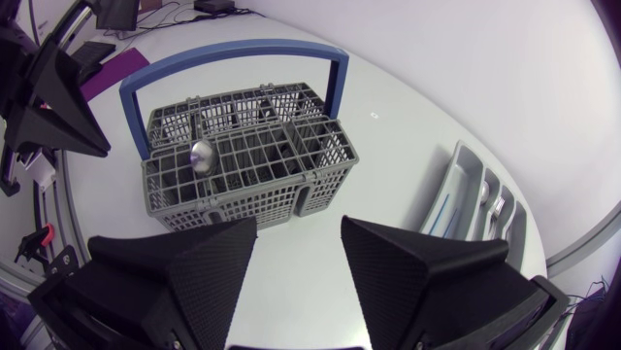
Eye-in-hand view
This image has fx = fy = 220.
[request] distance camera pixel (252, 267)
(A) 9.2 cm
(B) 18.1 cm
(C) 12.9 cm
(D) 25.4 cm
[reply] (D) 25.4 cm
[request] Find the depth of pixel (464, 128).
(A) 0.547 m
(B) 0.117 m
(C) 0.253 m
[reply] (A) 0.547 m
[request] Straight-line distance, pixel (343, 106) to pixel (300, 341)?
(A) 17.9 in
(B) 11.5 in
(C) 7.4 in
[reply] (A) 17.9 in
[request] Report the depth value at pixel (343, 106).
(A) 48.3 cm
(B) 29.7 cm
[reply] (A) 48.3 cm
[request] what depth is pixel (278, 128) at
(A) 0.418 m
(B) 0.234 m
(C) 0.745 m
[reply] (B) 0.234 m
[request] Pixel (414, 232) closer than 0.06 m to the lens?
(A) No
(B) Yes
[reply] (A) No
